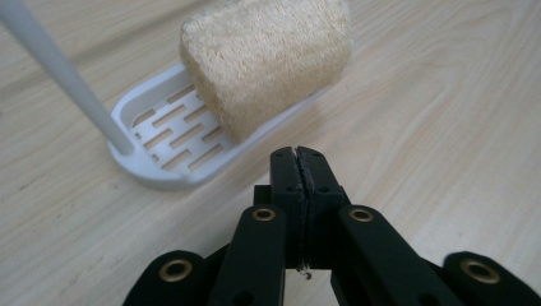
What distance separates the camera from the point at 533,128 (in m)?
0.184

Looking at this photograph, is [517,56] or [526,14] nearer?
[517,56]

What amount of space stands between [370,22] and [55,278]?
0.259m

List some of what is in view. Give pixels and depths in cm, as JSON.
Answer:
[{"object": "tray", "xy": [170, 137], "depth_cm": 15.9}, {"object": "sponge", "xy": [268, 60], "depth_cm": 12.0}]

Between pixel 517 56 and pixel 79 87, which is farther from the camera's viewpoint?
pixel 517 56

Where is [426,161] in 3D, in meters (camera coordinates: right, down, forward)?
(0.095, 0.005, 0.166)

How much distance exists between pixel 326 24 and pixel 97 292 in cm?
15.9

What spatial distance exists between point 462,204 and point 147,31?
0.234 meters

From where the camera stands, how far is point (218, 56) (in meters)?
0.115

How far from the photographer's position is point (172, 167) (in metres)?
0.151

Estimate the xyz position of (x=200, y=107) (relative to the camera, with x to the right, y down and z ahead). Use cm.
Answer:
(-4.2, -2.7, 17.0)

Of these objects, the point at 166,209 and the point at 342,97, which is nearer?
the point at 166,209

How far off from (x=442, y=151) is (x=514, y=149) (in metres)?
0.050

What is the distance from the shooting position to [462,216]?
0.499ft

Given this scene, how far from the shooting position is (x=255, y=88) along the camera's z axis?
122 mm

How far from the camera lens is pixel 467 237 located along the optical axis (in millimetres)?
147

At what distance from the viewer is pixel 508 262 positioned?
0.143 m

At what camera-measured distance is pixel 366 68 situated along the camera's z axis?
0.646 feet
